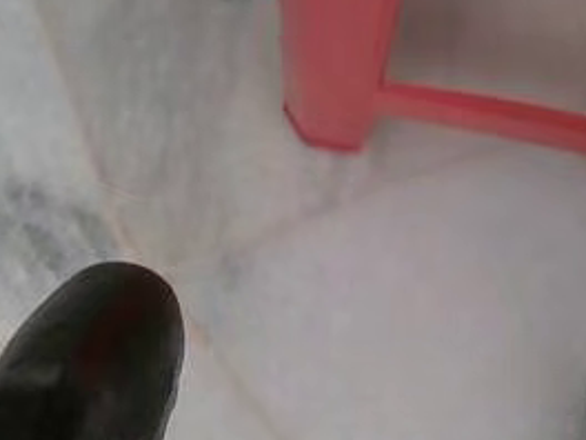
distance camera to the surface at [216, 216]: 645 millimeters
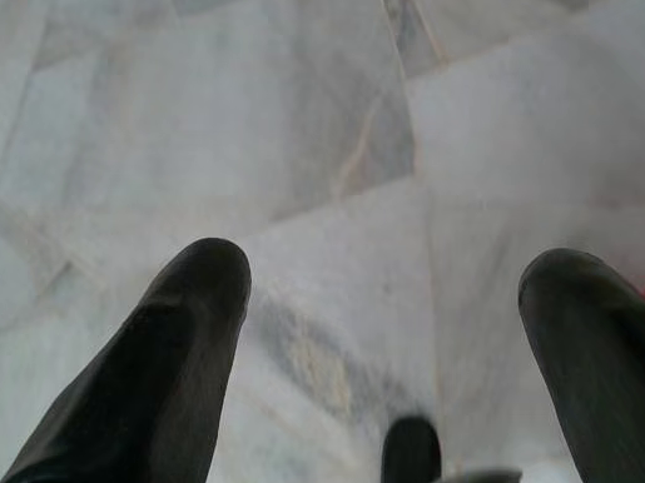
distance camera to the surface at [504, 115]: 674 millimeters
